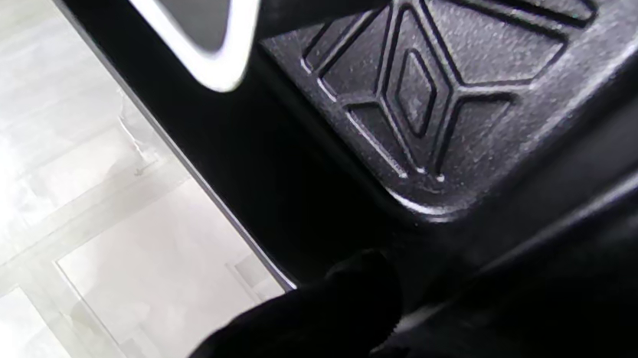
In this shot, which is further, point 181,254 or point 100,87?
point 100,87

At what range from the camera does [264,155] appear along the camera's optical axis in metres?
0.187

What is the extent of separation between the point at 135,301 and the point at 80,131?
22.6 cm

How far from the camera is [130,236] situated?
51.5 cm

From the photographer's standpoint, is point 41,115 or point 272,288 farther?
point 41,115

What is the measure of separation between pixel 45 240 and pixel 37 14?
1.082 ft

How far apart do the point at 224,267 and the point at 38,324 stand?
0.201 meters

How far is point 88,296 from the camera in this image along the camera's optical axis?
486mm

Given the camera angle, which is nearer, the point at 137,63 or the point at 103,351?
the point at 137,63

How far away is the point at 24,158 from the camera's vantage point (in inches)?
21.43

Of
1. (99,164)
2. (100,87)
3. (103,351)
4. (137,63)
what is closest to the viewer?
(137,63)

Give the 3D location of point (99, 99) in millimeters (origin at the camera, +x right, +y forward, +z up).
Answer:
(-278, 583, 99)

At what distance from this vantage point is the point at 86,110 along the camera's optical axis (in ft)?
1.884

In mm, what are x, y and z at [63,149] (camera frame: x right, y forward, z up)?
(-308, 551, 33)

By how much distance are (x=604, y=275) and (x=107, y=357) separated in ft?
1.670

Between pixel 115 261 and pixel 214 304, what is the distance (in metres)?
0.123

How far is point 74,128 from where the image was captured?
0.563m

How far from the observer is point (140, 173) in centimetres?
54.5

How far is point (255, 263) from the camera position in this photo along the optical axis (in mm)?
528

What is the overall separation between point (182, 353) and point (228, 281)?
0.095 meters

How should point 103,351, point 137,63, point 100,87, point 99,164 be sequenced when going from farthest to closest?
1. point 100,87
2. point 99,164
3. point 103,351
4. point 137,63

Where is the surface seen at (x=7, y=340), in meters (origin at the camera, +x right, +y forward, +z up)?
(-0.332, 0.465, -0.174)

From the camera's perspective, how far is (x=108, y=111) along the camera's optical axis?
0.576 m
